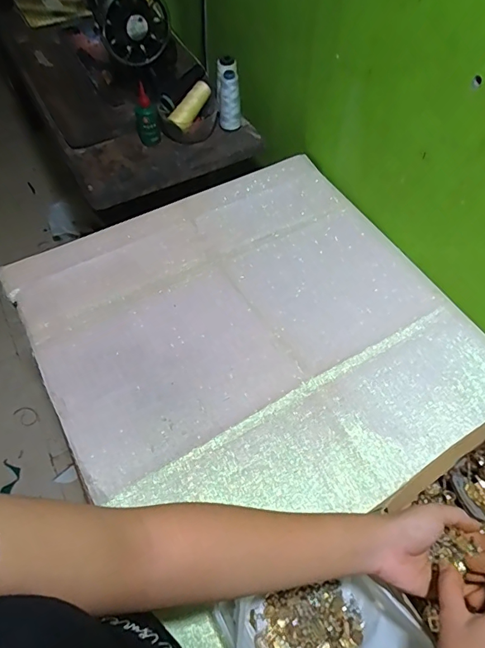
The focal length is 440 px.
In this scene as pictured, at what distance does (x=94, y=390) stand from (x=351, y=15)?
67.3 centimetres

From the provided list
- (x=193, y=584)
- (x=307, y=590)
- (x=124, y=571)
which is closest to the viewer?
(x=124, y=571)

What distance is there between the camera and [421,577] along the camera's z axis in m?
0.386

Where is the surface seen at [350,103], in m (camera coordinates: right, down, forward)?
(0.183, -0.375, 0.743)

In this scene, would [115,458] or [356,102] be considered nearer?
[115,458]

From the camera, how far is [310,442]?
579 millimetres

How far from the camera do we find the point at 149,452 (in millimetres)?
572

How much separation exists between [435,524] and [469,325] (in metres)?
0.376

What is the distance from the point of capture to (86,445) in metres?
0.572

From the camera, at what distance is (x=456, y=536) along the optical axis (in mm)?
404

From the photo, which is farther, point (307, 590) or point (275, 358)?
point (275, 358)

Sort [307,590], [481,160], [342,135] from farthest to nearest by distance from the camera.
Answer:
[342,135]
[481,160]
[307,590]

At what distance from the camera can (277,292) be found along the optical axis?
0.717 metres

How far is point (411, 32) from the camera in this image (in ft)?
1.918

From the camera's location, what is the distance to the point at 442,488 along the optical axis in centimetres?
52.0

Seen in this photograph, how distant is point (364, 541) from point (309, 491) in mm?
169

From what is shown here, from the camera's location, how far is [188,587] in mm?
324

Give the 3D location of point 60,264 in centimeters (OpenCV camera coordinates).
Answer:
(-31.1, -10.2, 74.6)

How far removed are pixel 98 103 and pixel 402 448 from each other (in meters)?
1.002

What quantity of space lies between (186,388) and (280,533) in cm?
29.7

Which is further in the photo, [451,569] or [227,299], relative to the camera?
[227,299]

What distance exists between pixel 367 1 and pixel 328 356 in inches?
20.19

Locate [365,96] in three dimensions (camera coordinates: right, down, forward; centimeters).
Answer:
(19.9, -36.6, 70.5)
